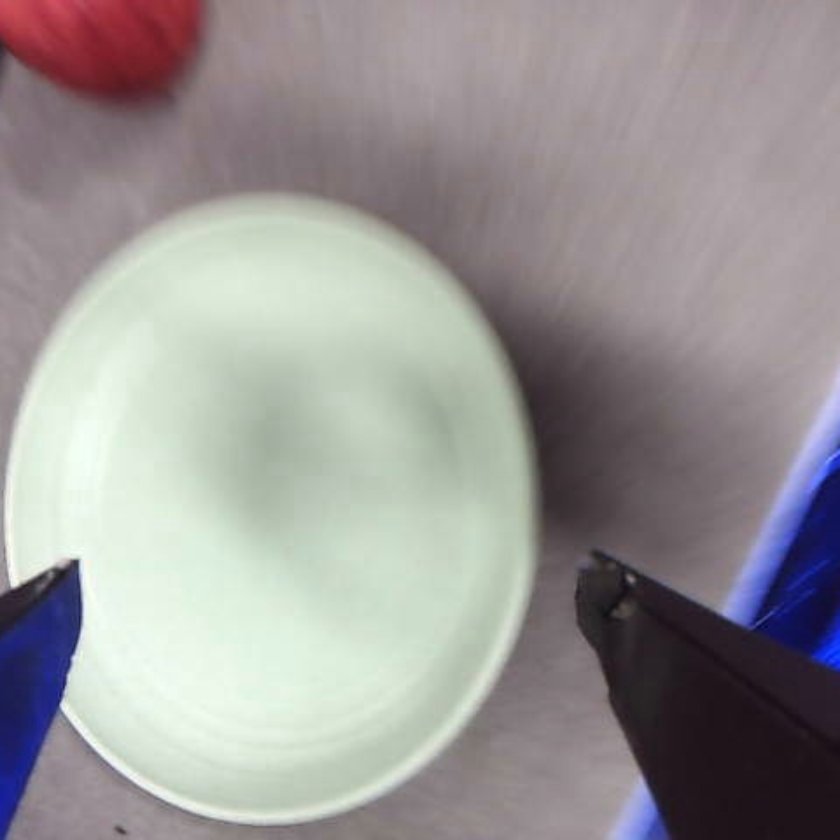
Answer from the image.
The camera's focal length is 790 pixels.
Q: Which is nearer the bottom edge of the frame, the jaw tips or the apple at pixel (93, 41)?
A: The jaw tips are nearer the bottom of the frame than the apple at pixel (93, 41).
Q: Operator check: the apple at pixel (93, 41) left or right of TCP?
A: The apple at pixel (93, 41)? left.
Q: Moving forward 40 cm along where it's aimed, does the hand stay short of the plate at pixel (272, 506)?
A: no
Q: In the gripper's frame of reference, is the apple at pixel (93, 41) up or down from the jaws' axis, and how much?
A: 9.9 cm up relative to the gripper axis.
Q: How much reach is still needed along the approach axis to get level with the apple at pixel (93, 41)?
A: I'd say 19.4 cm.
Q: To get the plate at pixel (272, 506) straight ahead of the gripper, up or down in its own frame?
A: The gripper should go down.
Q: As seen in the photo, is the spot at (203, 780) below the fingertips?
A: Yes.
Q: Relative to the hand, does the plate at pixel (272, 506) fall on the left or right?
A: I'd say left.
